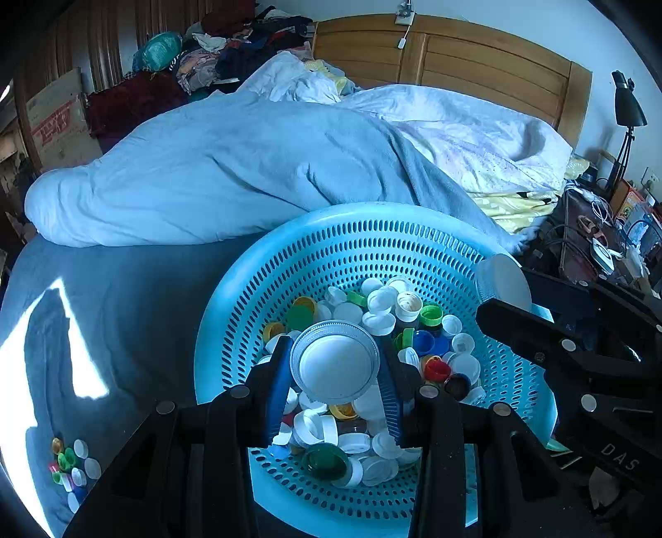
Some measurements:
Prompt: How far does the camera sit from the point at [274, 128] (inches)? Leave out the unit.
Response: 20.6

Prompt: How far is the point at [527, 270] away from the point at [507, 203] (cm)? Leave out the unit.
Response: 43.1

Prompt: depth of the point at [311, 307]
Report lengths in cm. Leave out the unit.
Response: 28.6

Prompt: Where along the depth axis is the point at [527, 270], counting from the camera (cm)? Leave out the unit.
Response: 11.4

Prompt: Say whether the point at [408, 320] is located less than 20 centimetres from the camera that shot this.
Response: No

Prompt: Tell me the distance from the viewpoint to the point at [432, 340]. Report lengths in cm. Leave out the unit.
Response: 27.4

